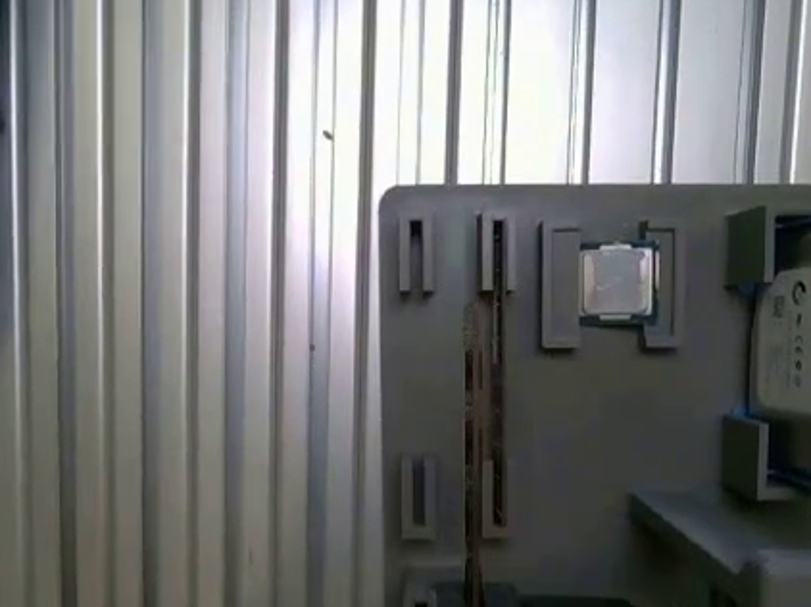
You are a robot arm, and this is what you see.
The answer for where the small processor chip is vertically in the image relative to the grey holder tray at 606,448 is up.
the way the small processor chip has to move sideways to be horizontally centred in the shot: left.
